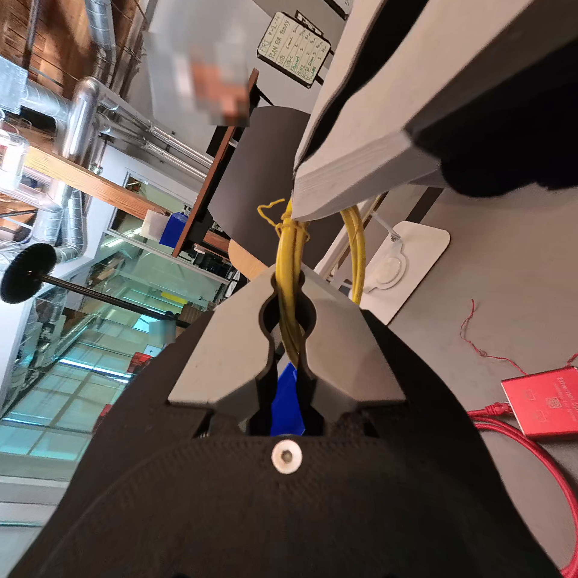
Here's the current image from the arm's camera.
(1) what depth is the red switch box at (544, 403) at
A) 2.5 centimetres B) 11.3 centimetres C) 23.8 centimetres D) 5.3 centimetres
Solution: C)
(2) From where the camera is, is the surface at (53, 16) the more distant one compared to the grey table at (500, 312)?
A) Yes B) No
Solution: A)
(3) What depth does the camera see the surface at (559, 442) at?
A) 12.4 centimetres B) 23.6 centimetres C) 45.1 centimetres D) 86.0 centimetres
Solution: B)
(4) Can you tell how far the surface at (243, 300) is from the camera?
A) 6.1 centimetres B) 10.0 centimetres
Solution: B)
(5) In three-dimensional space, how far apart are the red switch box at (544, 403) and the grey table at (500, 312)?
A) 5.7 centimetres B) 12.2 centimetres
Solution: B)
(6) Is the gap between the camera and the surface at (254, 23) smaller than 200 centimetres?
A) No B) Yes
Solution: A)
